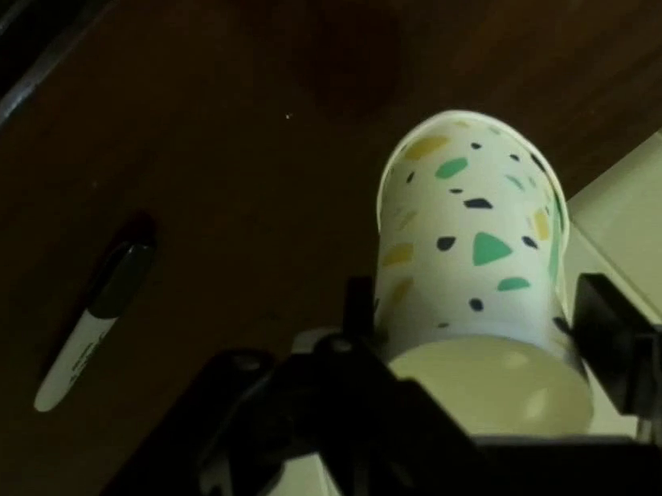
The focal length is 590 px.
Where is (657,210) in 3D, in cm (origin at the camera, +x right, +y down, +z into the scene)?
(20.1, -2.3, 34.9)

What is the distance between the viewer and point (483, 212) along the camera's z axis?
0.17 meters

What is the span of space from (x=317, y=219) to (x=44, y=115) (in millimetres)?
147

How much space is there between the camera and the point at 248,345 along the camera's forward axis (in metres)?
0.40

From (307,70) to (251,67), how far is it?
0.089 ft

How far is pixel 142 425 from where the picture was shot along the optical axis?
16.45 inches

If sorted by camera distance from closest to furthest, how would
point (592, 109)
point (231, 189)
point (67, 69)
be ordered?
point (67, 69)
point (231, 189)
point (592, 109)

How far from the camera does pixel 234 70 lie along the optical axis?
0.914 feet

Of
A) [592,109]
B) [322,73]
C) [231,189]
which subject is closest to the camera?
[322,73]

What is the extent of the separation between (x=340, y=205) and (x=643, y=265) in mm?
184

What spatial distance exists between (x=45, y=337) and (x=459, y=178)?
27.2 cm

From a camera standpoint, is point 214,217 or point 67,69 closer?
point 67,69

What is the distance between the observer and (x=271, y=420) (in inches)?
4.50

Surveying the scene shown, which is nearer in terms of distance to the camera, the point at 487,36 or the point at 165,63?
the point at 165,63

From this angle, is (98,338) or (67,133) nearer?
(67,133)

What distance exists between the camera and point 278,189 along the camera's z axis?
32.6 cm

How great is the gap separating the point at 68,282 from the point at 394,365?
24.1cm

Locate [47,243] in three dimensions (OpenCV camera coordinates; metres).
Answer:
(-0.144, -0.002, 0.313)

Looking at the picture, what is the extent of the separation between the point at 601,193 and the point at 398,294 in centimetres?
27.8

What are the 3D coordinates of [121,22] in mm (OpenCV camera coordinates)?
(-88, -96, 255)

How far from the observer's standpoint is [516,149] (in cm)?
20.1

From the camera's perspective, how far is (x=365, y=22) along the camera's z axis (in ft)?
0.92

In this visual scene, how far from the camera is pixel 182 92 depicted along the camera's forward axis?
0.28 meters
